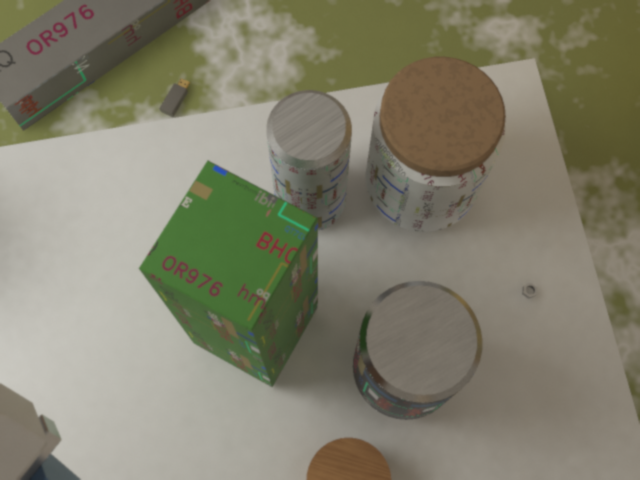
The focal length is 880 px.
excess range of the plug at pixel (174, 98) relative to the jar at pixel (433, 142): 13.5 cm
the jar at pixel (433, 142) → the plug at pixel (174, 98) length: 23.4 cm
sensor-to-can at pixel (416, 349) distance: 52.1 cm
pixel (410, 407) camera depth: 54.2 cm
